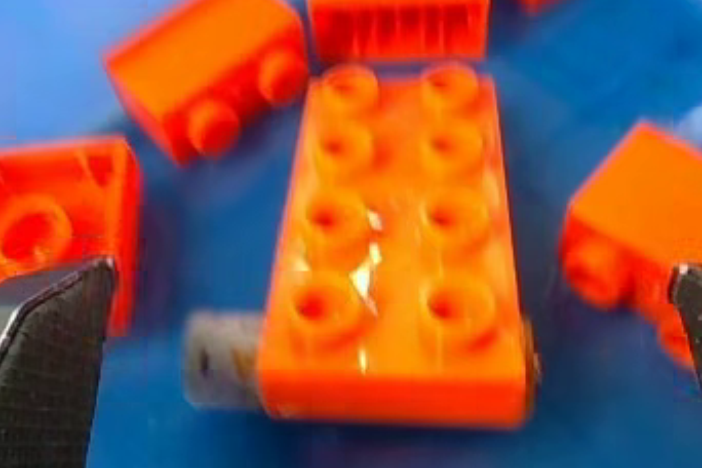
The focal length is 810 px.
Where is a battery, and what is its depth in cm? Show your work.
Position in the image: (218, 362)
Endpoints: (222, 313), (222, 409)
Size in the image = 409 - 313 = 96 px
Actual size ≈ 1.4 cm
Depth = focal length * actual size / size in the image = 810 * 1.4 / 96 = 11.8 cm
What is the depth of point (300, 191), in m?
0.120
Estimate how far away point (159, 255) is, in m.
0.136
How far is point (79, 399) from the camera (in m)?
0.091
